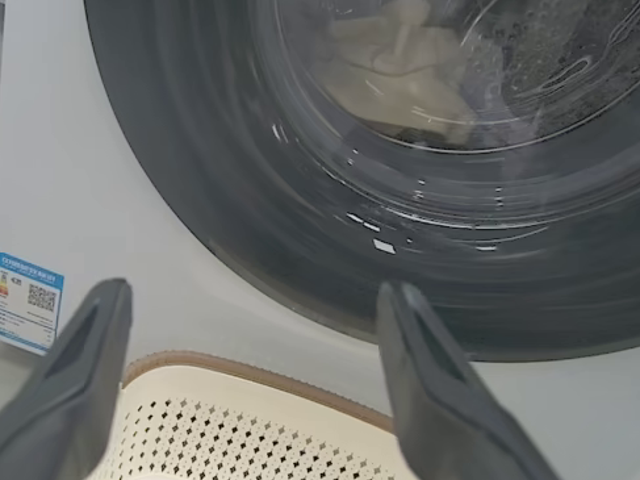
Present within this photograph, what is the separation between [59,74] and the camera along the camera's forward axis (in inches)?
17.02

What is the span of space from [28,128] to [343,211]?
0.244 metres

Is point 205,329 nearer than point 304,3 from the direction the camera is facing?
No

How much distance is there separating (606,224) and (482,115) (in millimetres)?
116

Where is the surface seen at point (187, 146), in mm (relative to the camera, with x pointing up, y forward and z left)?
(61, 418, 89)

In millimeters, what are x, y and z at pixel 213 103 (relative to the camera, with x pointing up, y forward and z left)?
(89, 411, 70)

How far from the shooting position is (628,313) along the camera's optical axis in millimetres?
435

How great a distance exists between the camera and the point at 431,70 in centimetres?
47.3

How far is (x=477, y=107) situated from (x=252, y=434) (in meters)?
0.332

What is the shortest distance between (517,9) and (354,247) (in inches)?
7.47

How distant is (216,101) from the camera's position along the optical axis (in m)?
0.411

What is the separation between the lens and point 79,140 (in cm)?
46.2

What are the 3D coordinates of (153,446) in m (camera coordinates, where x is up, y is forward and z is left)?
(-0.184, 0.568, 0.149)

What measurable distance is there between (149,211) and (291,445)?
0.243 metres

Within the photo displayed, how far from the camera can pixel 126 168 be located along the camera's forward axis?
0.469m

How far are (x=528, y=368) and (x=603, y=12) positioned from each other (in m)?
0.271

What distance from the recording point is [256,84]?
43.0 centimetres

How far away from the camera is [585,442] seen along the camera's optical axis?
22.66 inches

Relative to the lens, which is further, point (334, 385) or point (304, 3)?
point (334, 385)

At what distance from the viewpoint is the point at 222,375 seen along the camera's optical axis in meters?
0.540
